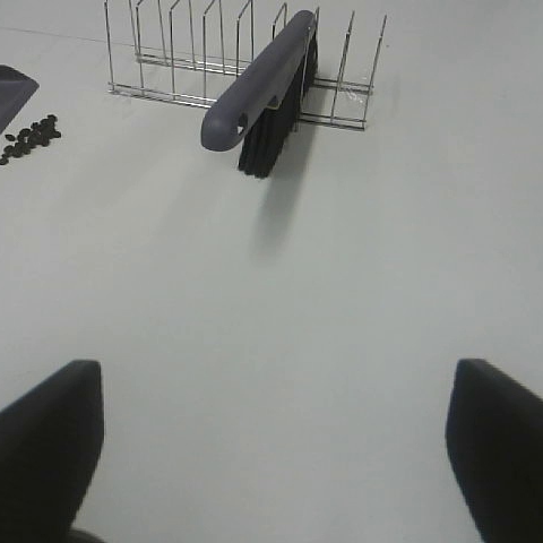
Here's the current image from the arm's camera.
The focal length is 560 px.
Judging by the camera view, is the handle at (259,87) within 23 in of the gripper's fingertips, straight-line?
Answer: yes
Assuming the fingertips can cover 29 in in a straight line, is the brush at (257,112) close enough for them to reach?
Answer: yes
